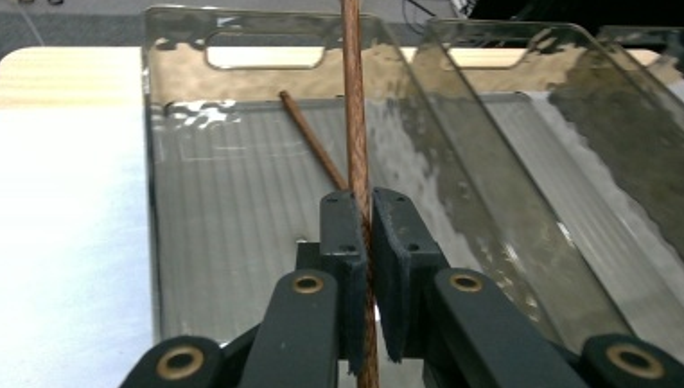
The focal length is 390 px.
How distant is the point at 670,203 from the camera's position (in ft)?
0.94

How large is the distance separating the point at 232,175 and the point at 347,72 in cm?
15.6

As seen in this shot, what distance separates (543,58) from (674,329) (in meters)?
0.24

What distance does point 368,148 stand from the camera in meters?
0.30

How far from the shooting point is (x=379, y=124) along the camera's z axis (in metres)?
0.29

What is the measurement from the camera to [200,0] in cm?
146.1

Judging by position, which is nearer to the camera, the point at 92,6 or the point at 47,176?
the point at 47,176

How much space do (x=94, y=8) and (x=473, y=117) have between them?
153.2 cm

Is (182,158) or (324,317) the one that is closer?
(324,317)

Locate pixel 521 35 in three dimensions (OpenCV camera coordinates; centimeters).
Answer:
(15.1, -13.4, 33.0)

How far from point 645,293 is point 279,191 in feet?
0.89

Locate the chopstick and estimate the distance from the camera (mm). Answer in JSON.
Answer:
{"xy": [354, 105], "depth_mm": 119}

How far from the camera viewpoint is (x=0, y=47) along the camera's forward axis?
1.14 m

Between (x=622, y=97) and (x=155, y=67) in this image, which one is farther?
(x=622, y=97)

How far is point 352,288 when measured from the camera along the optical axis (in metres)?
0.07

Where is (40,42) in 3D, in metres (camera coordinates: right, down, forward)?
(-0.936, -0.471, 1.171)

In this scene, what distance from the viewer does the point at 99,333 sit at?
19.0cm

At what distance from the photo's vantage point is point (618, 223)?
319 mm
